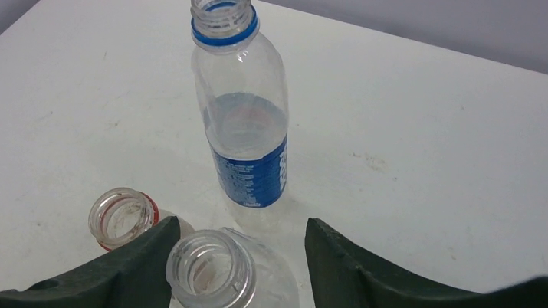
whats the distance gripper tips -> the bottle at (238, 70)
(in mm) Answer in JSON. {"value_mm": 75}
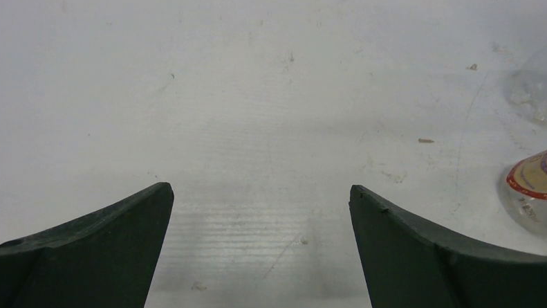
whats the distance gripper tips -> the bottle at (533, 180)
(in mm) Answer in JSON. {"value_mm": 184}
